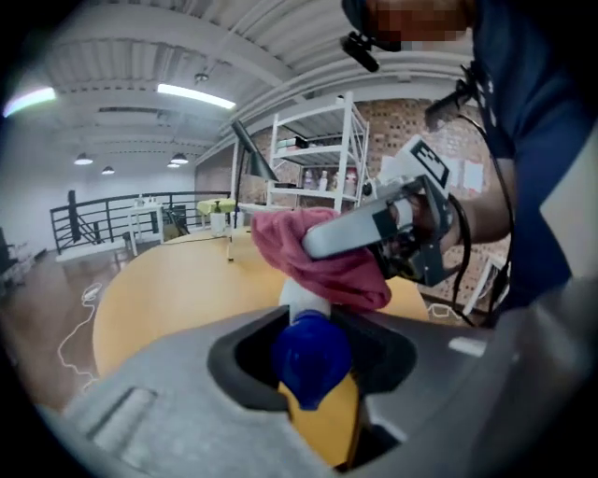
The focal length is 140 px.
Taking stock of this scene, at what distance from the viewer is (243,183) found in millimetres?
2964

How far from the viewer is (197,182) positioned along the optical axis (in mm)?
4433

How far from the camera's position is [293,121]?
129.1 cm

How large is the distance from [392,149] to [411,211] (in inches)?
64.67

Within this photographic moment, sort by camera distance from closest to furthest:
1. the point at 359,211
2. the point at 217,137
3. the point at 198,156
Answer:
the point at 359,211, the point at 217,137, the point at 198,156

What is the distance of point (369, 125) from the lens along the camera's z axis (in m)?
1.272

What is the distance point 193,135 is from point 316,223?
5081 mm

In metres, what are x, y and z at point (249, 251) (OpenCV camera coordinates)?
(-0.181, 0.046, 0.437)

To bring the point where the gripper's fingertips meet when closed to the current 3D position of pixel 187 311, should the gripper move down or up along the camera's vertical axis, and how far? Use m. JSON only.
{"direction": "down", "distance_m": 0.091}

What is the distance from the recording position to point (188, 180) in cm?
398.4

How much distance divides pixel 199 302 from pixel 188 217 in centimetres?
395.2

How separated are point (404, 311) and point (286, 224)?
0.351 meters

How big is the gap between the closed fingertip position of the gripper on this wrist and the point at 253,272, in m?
0.320

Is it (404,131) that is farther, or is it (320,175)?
(320,175)

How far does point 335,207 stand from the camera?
114.5 cm

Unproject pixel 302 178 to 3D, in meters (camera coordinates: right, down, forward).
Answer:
(-0.042, -0.873, 1.995)

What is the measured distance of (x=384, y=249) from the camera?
0.487 ft

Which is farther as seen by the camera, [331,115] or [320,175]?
[320,175]

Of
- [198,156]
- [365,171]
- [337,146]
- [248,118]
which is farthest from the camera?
[198,156]

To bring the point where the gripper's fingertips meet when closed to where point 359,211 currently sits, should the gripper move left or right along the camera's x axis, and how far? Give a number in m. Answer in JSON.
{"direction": "right", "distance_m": 0.031}

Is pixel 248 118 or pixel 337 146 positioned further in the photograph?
pixel 248 118

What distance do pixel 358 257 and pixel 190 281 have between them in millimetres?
394

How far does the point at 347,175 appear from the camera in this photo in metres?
1.439

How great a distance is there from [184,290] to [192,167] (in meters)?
5.953

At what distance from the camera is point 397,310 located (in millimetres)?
275

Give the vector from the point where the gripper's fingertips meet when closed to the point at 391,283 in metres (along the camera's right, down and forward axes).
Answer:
(0.265, 0.091, 0.282)

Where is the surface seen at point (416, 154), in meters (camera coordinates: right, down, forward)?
(0.106, -0.080, 0.102)
